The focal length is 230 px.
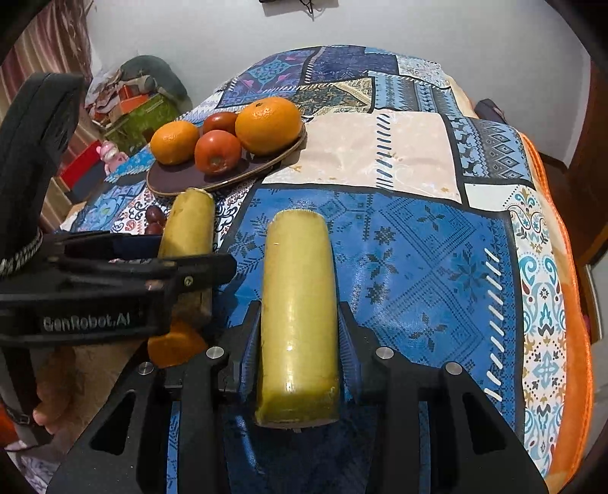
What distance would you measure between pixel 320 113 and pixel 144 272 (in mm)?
355

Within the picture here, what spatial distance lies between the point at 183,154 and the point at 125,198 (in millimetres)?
102

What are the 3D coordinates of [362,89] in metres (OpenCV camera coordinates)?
(0.128, -0.317, 0.366)

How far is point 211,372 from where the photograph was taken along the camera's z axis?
0.07 m

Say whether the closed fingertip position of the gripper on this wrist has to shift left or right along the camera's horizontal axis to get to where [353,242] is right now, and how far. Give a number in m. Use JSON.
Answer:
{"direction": "right", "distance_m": 0.035}

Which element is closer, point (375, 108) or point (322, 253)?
point (322, 253)

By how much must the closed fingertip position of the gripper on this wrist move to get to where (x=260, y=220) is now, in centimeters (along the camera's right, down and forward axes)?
(-2.8, -6.0, 4.2)

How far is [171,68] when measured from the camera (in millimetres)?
1078

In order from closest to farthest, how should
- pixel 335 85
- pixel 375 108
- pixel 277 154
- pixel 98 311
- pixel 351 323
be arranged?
pixel 98 311 → pixel 351 323 → pixel 277 154 → pixel 375 108 → pixel 335 85

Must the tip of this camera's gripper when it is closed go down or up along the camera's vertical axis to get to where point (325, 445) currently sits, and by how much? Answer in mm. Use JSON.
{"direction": "down", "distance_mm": 55}

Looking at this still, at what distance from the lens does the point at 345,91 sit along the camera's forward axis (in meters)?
0.37

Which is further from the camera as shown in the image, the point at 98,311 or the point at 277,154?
the point at 277,154

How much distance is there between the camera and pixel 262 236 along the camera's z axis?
0.535 ft

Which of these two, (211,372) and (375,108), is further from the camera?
(375,108)

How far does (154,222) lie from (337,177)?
0.16 m

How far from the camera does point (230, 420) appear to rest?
9.7cm

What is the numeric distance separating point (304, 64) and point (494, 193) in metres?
0.52

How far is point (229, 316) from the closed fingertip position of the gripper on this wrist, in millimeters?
41

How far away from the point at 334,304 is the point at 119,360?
0.14 m

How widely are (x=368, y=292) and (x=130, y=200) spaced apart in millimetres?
289

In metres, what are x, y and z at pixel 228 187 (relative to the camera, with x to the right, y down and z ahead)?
(-0.062, -0.059, 0.201)

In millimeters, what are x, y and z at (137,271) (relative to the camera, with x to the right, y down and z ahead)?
(-61, 7, 75)

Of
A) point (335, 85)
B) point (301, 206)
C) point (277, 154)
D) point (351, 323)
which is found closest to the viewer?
point (351, 323)

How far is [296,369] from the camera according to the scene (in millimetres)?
83

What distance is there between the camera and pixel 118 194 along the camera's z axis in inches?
10.57

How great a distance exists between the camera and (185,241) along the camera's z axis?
0.14 meters

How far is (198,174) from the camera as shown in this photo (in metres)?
0.23
